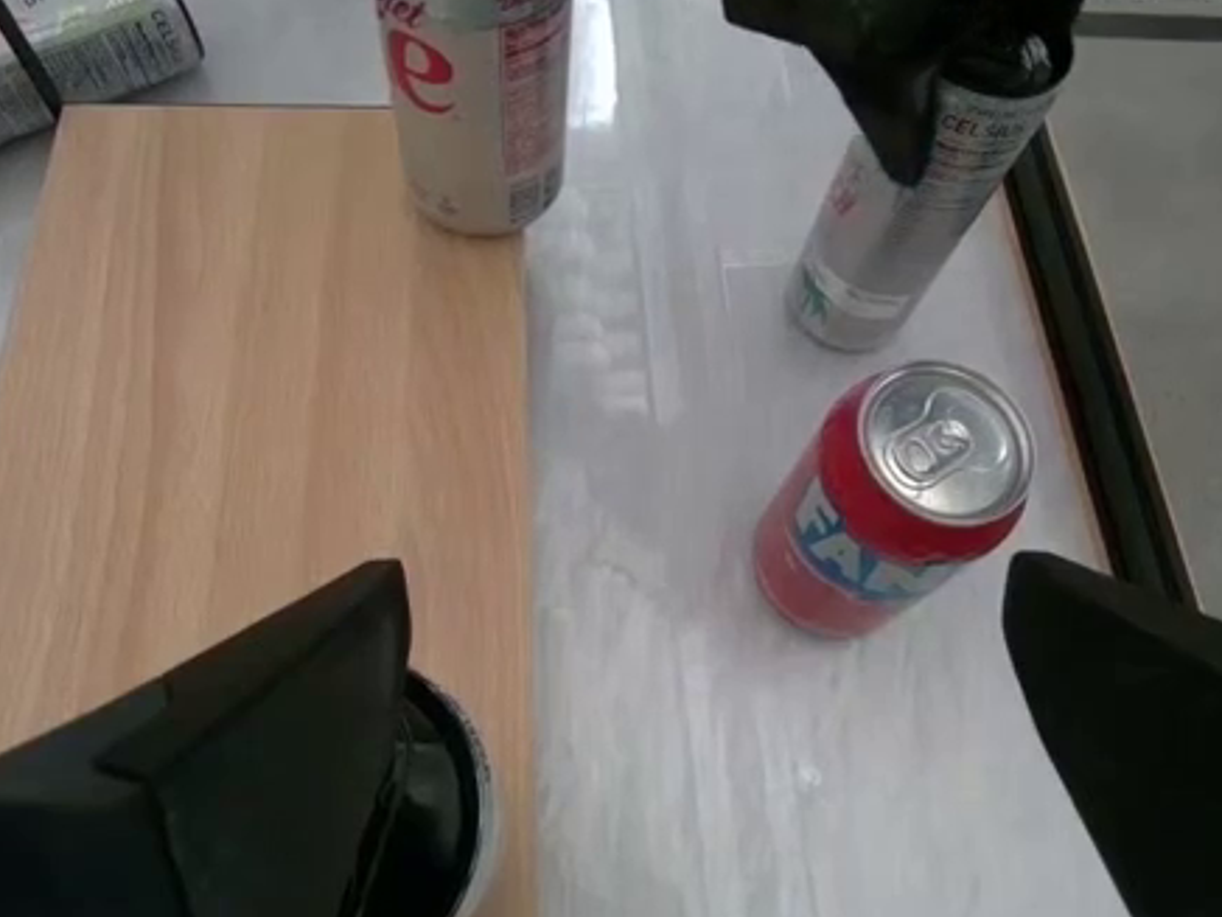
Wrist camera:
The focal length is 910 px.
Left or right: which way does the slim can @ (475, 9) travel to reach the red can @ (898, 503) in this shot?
Right
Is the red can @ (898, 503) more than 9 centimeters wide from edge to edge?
No
